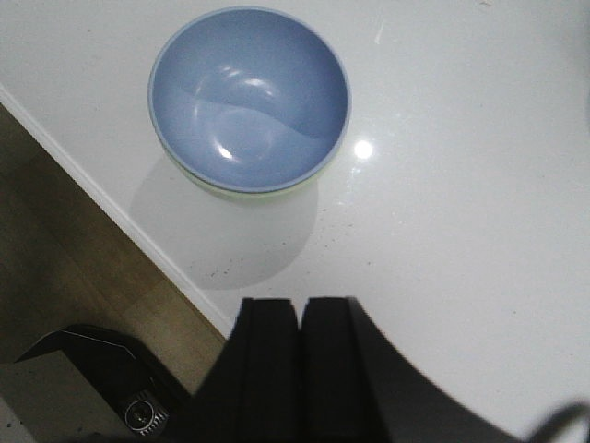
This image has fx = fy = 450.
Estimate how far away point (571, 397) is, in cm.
31.2
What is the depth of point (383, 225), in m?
0.354
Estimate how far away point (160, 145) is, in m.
0.370
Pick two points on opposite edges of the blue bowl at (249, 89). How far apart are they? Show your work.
Real span ≈ 13.3 cm
Edges: (149, 100), (348, 100)
Apparent span = 348 - 149 = 199 px
